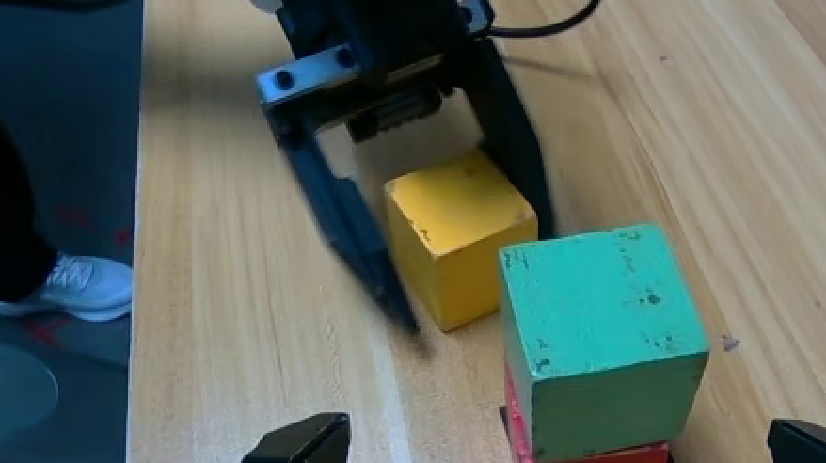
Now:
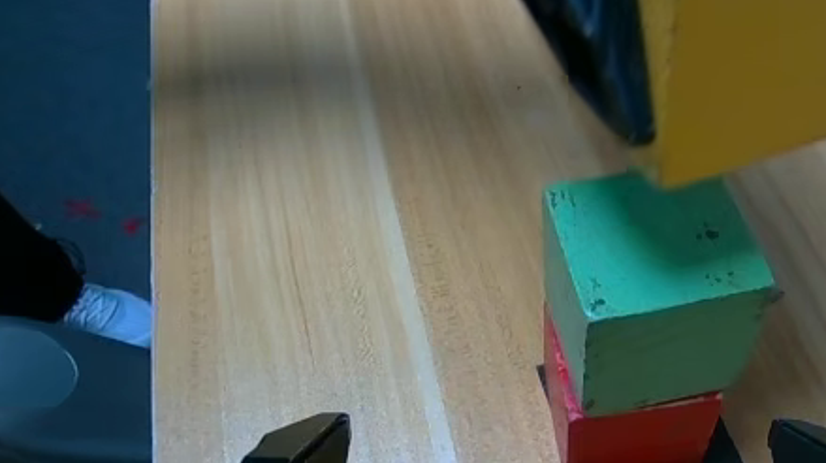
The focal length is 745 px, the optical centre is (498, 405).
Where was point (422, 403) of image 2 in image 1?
[388, 440]
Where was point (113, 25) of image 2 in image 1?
[111, 37]
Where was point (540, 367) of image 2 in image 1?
[503, 409]
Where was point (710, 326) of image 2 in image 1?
[651, 384]
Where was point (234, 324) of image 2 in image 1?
[209, 358]
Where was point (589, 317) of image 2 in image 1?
[535, 376]
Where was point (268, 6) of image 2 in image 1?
[256, 44]
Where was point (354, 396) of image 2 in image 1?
hidden
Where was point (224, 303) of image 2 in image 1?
[201, 337]
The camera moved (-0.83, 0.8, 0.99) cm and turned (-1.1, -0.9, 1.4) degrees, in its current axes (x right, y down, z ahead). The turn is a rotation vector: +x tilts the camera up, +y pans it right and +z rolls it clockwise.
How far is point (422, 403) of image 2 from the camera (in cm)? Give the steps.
In image 1: (388, 440)
Lens distortion: small
With the camera's turn undone = (388, 440) rotated by (1.1, 0.9, -1.4) degrees = (401, 428)
Disparity in y = 428 - 403 = 25 px
Pixels from centre = 428 - 405 = 23 px
Depth = (focal length × move down - pixels from centre × move ahead) / disparity = (745 × 0.8 - 23 × 0.99) / 25 = (596 - 22.77) / 25 = 573.23 / 25 = 22.9 cm
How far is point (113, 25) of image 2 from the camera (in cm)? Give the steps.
In image 1: (111, 37)
Lens distortion: small
With the camera's turn undone = (111, 37) rotated by (1.1, 0.9, -1.4) degrees = (113, 32)
Disparity in y = 32 - 25 = 7 px, too small to triangulate
Depth by eye ≈ 173.2 cm
